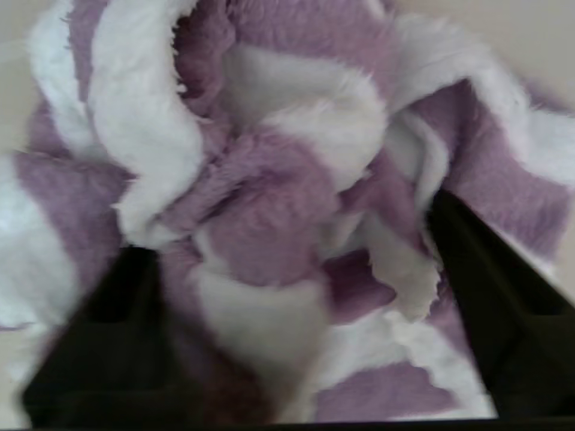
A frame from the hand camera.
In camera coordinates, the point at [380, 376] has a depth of 11.3 cm.
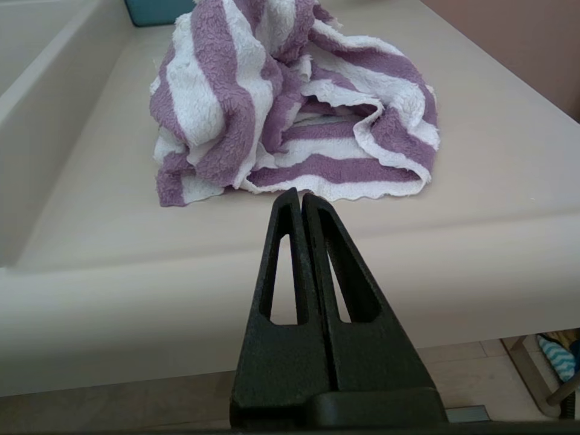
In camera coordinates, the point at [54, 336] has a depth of 20.0 cm.
